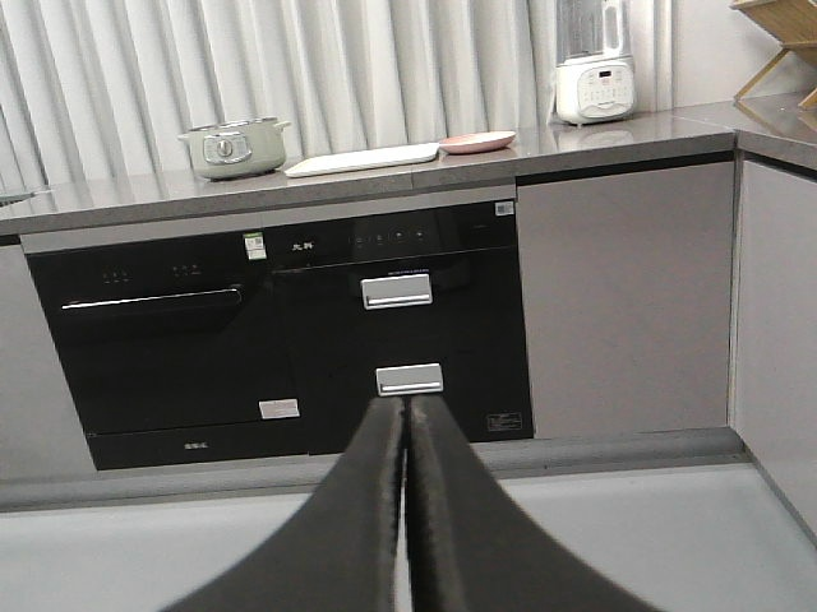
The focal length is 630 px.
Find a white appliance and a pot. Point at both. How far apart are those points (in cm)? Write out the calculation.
White appliance: pixel (594, 60), depth ≈ 171.4 cm
Pot: pixel (231, 149), depth ≈ 160.6 cm
Offset in the image plane ≈ 98.4 cm
Depth offset = 171.4 - 160.6 = 10.8 cm
Distance = sqrt(offset in the image plane^2 + depth offset^2) = sqrt(98.4^2 + 10.8^2) = 99.0 cm
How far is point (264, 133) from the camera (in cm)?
164.8
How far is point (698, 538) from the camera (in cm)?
136.9
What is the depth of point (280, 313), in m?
1.55
